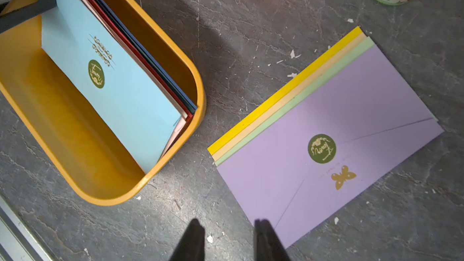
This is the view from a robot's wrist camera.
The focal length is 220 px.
How far from the camera would you say the mustard storage box at pixel (62, 143) is in cm? A rough figure will do. Format: JSON
Answer: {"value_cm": 24}
What is the length of the lilac envelope at pixel (338, 122) at its widest or tallest, whichever is longer in cm? A rough figure will do. Format: JSON
Answer: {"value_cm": 22}
I need the actual distance from the light blue envelope at pixel (118, 85) to the mustard storage box at pixel (62, 143), not the on-screen one. Use cm. A rough figure will do. Format: JSON
Answer: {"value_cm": 9}
